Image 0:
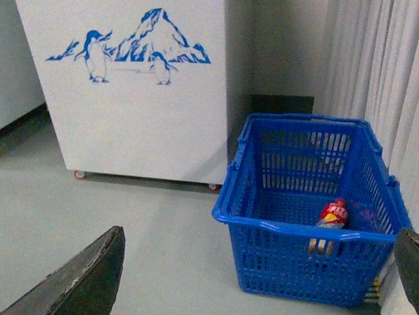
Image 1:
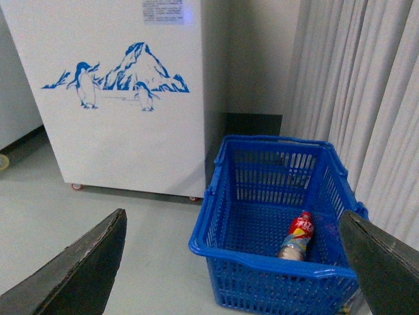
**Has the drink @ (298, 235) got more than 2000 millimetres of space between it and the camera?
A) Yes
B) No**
B) No

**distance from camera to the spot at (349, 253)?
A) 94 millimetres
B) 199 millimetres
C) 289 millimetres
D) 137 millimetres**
A) 94 millimetres

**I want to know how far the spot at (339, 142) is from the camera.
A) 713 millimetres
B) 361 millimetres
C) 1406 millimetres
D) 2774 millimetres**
A) 713 millimetres

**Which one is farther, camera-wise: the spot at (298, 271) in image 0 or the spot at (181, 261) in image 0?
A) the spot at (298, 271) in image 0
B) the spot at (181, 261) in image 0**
B) the spot at (181, 261) in image 0

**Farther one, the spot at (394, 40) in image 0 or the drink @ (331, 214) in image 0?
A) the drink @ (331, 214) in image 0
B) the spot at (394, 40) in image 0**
A) the drink @ (331, 214) in image 0

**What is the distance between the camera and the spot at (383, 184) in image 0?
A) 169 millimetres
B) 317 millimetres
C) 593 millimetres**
C) 593 millimetres

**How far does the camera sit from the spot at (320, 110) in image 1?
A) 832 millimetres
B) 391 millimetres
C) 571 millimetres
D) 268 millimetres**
A) 832 millimetres

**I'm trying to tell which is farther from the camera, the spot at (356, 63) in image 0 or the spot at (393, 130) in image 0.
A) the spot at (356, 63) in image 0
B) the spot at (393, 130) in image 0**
A) the spot at (356, 63) in image 0

